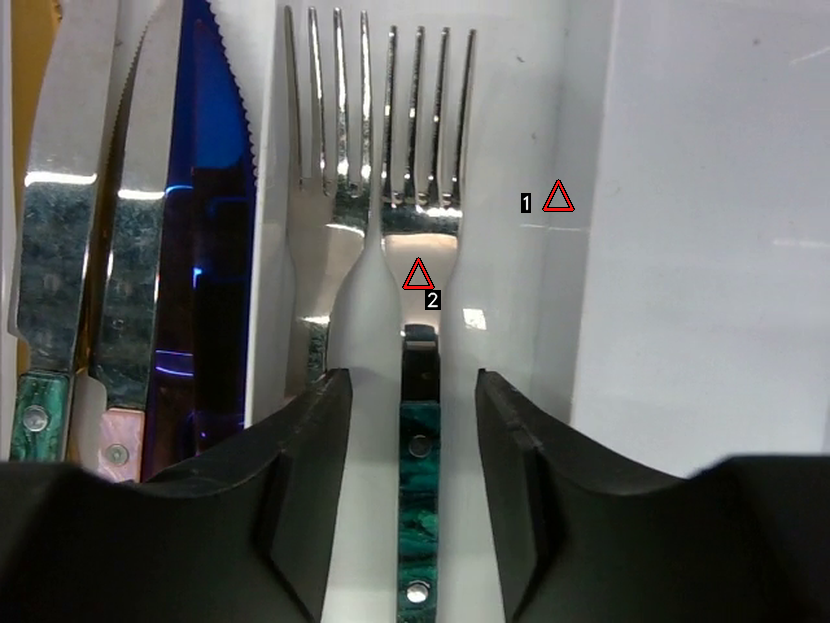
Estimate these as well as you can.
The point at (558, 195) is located 7 centimeters from the end effector's fingertips.
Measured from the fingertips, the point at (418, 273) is 3 centimeters away.
